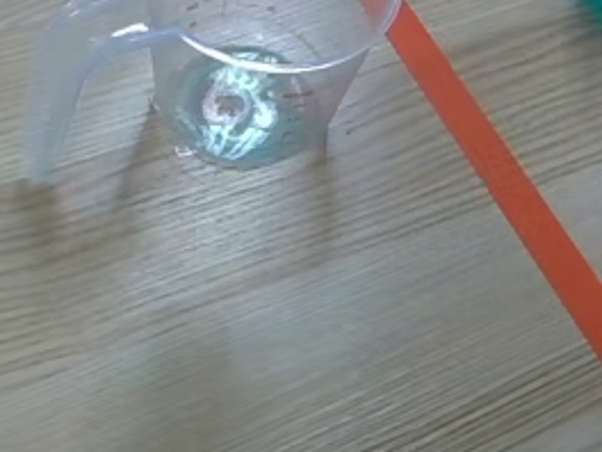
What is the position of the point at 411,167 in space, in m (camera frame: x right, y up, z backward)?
(0.047, 0.025, -0.392)

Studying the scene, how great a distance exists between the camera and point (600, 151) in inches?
16.13

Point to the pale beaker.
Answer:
(265,14)

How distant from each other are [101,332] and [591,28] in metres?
0.276

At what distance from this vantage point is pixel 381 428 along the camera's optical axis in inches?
13.35

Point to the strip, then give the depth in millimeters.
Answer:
(521, 199), 392 millimeters

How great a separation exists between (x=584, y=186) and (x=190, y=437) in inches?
7.90

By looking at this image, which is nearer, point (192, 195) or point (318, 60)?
point (192, 195)

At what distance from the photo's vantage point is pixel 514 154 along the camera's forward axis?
0.403 meters

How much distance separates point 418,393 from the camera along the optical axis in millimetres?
347

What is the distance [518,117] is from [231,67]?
166 millimetres

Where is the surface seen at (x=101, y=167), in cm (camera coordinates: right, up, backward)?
(-8.3, 2.4, -36.8)

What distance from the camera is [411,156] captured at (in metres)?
0.395

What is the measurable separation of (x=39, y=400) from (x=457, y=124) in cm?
21.4

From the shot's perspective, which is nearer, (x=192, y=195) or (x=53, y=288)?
(x=53, y=288)

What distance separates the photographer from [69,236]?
353 mm

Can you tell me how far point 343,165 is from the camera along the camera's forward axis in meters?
0.387

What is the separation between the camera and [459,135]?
403 mm
